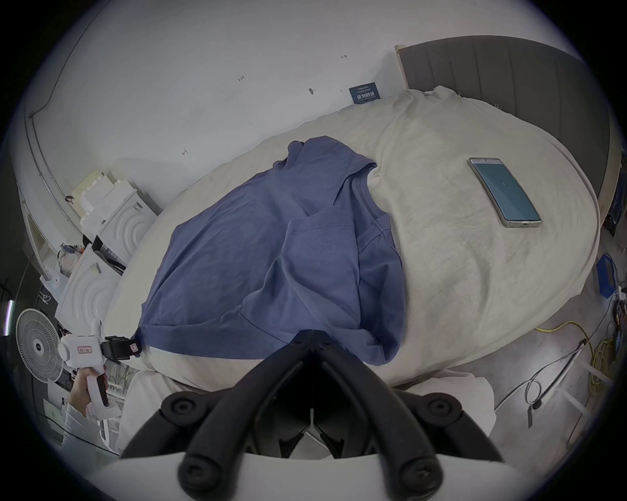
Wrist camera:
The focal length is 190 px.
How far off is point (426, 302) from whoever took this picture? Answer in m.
It's 0.16 m away.
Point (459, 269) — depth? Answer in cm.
Approximately 16 cm.
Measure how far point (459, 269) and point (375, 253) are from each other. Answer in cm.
About 10 cm, straight-line.
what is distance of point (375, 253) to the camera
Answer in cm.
20 cm.
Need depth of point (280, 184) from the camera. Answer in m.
Estimated at 0.39 m.
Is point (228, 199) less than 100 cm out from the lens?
Yes
